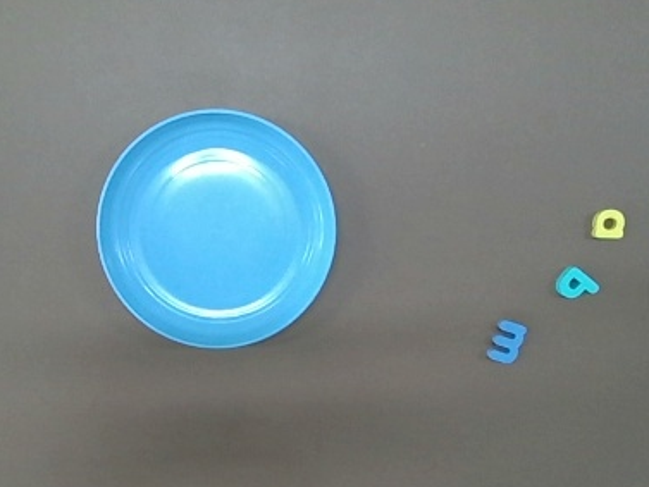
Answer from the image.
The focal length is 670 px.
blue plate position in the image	[217, 228]
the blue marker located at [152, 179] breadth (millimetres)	Not visible.
